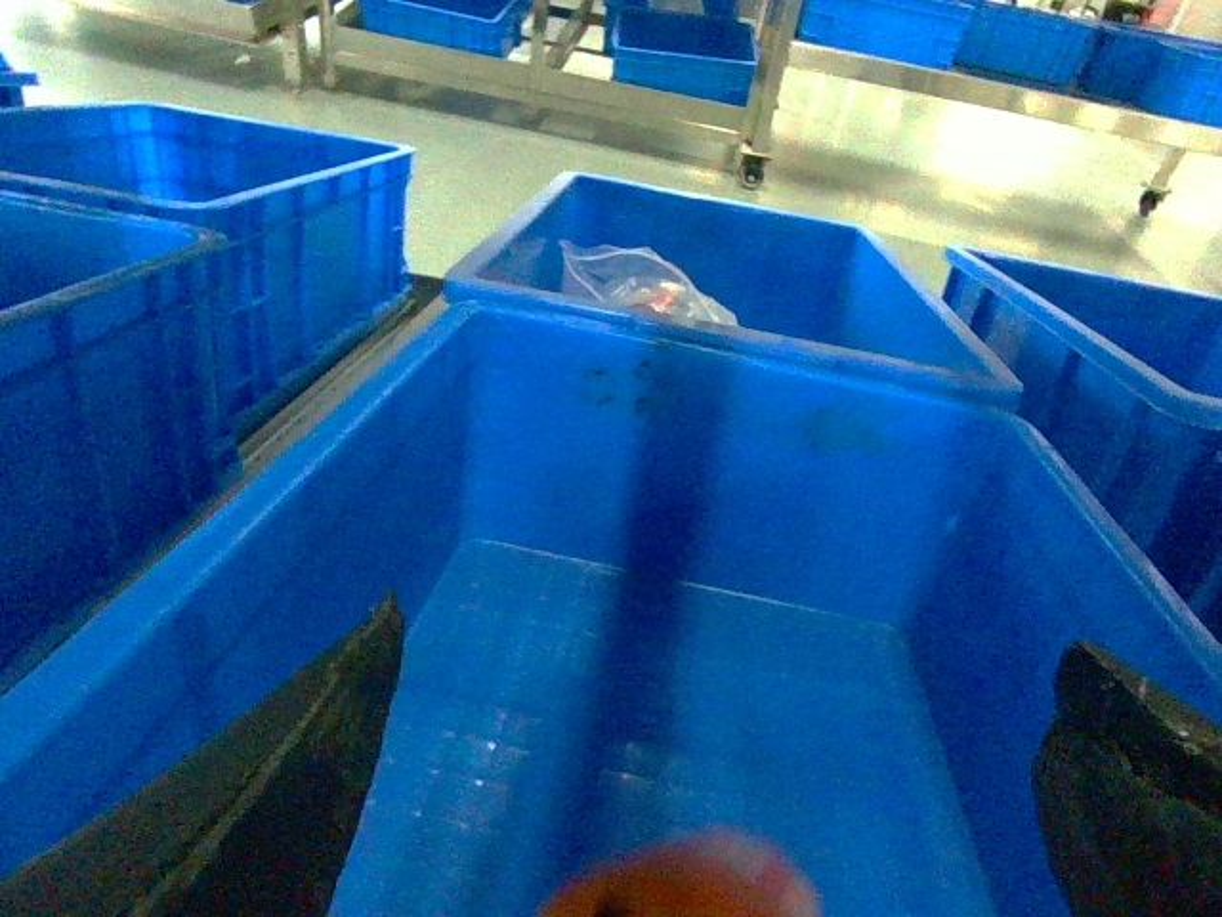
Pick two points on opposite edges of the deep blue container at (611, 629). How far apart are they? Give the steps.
Actual size ≈ 27.7 cm
Opposite edges: (611, 316), (611, 854)
Apparent size = 854 - 316 = 538 px
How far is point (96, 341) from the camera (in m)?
0.373
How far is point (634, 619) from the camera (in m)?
0.458
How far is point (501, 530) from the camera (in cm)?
48.8
